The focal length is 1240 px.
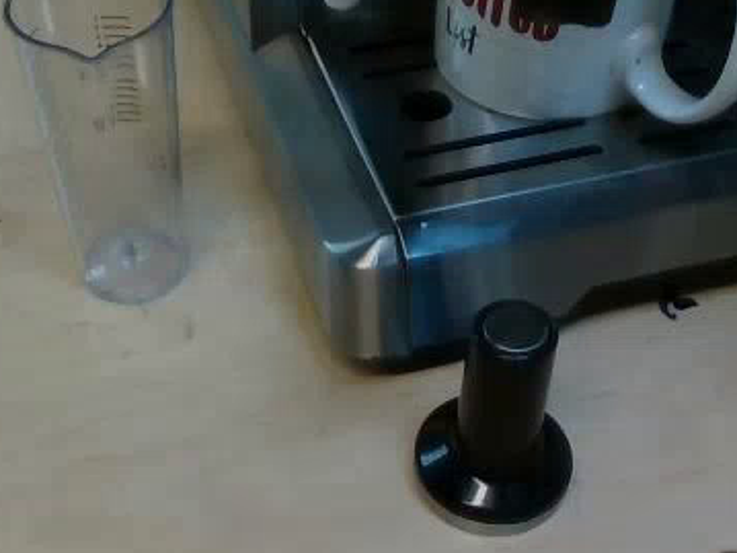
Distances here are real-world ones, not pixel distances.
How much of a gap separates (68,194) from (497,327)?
15.9 centimetres

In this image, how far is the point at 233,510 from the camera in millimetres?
387

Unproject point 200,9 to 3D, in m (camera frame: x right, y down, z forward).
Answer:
(-0.077, -0.122, 0.580)

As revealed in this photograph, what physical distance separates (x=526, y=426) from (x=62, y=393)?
6.29 inches

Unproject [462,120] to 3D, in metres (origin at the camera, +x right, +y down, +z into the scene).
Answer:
(0.032, -0.053, 0.440)

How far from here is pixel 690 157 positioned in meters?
0.428

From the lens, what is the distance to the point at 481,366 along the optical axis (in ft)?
1.161

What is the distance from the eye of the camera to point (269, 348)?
0.437 m

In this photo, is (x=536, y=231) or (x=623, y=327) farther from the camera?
(x=623, y=327)

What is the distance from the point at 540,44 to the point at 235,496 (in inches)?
6.97

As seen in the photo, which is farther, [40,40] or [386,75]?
[386,75]

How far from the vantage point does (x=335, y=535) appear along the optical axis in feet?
1.252

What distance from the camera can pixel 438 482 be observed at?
1.269ft

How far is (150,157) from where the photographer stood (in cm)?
40.9

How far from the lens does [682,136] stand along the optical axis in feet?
1.427

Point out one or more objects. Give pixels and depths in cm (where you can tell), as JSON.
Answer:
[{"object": "measuring glass", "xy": [111, 126]}, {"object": "mug", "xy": [481, 31], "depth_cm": 42.6}, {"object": "black-knobbed tamper", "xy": [497, 424], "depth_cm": 36.7}, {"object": "espresso machine", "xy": [249, 23], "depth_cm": 47.3}]

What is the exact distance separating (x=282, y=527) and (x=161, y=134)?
0.133 metres

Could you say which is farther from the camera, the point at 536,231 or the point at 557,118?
the point at 557,118
